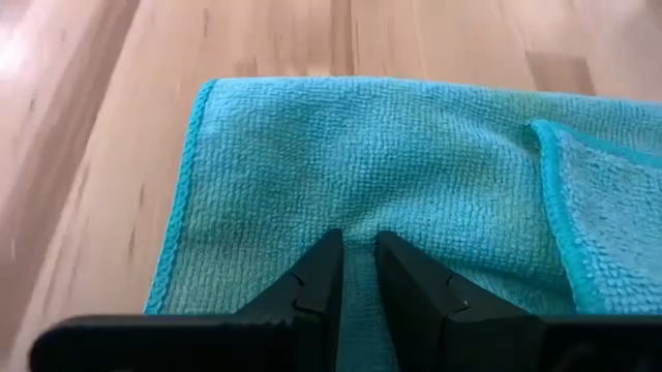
Q1. What is the depth value of point (451,219)? Report lengths in millimeters. No need to be exact.
A1. 111 millimeters

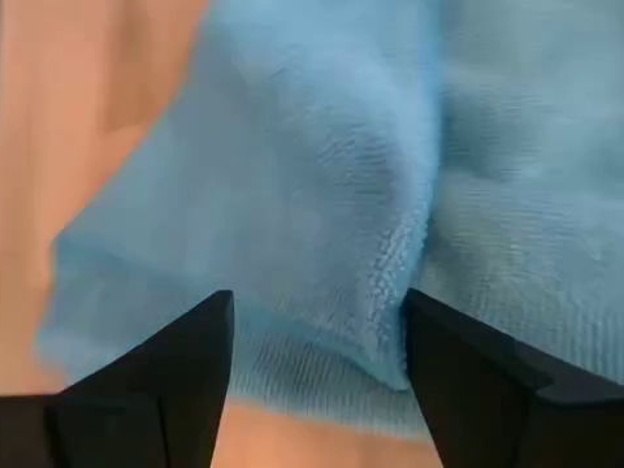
Q2. What is the depth value of point (545,100)? Report lengths in millimeters. No need to be exact.
A2. 115 millimeters

